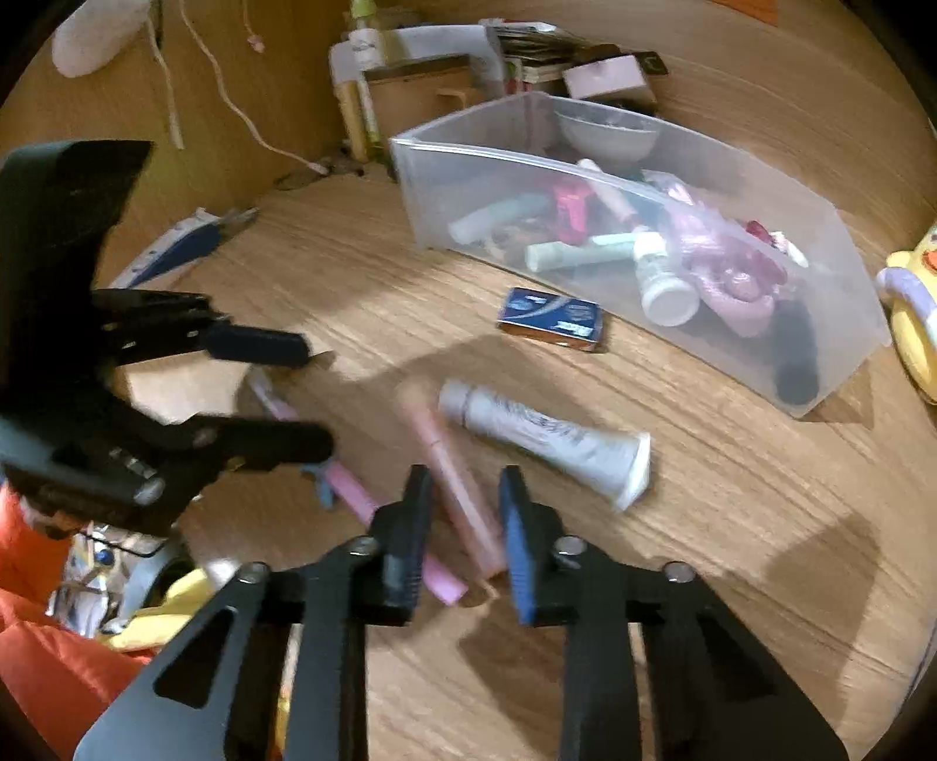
Prompt: the white tube near column 613, row 463 vs the small blue box, which is further away
Response: the small blue box

Prompt: What is the longest measurement of the small blue box?
Response: 4.9cm

